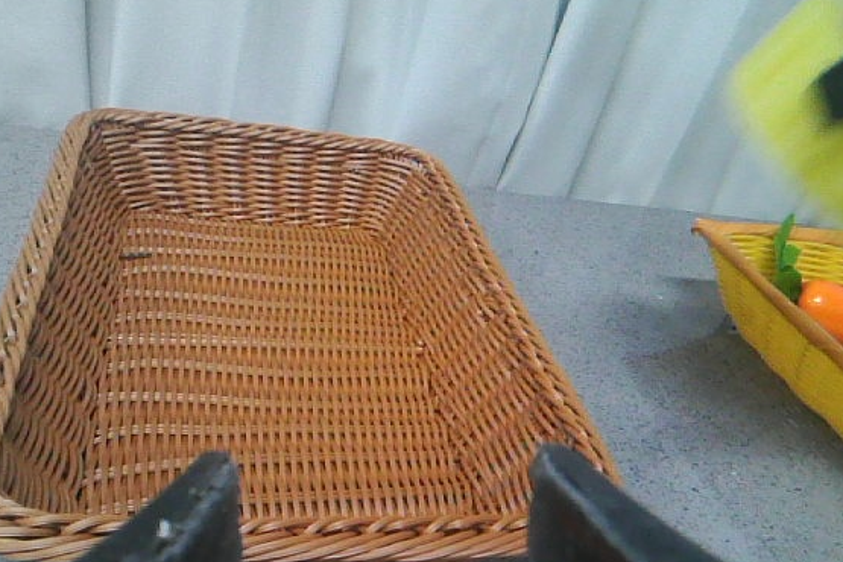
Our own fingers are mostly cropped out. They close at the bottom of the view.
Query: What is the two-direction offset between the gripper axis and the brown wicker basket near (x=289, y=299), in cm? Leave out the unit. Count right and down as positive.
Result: (-5.2, 7.1)
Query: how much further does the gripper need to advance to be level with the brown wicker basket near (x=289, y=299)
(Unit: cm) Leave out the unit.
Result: 32.6
